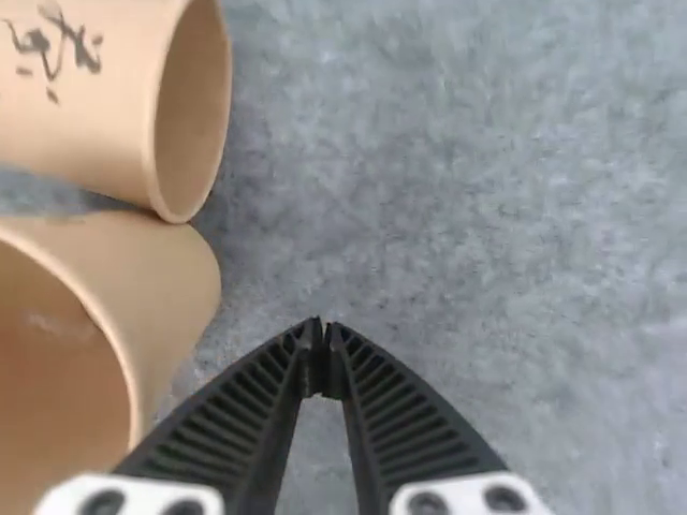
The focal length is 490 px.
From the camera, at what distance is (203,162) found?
0.182 m

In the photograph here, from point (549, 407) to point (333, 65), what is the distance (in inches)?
6.82

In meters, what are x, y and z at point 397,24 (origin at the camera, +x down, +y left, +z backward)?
(-0.101, -0.026, -0.214)

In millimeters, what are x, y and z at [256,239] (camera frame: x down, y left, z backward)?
(-6, 34, -197)

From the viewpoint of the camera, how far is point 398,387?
10.2cm

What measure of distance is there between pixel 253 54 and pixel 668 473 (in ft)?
0.849

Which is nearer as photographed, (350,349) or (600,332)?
(350,349)

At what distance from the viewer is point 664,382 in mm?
221

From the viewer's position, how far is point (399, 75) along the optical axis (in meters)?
0.213

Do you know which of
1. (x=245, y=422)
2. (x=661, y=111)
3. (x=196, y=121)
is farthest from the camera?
(x=661, y=111)

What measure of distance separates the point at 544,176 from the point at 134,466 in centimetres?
20.0

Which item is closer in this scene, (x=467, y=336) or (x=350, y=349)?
(x=350, y=349)

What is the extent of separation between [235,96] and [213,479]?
0.159 metres

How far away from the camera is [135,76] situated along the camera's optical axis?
0.119 meters

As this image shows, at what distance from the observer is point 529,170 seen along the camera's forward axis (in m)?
0.219

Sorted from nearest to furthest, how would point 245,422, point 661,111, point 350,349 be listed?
1. point 245,422
2. point 350,349
3. point 661,111

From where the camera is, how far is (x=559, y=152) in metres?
0.222

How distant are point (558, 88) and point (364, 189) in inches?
4.08

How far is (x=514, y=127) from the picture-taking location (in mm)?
219

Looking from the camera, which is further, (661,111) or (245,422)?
(661,111)

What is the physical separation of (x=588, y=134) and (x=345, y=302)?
0.137 m

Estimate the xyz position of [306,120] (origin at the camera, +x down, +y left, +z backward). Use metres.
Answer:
(-0.056, 0.014, -0.204)

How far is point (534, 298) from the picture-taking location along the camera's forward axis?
214mm
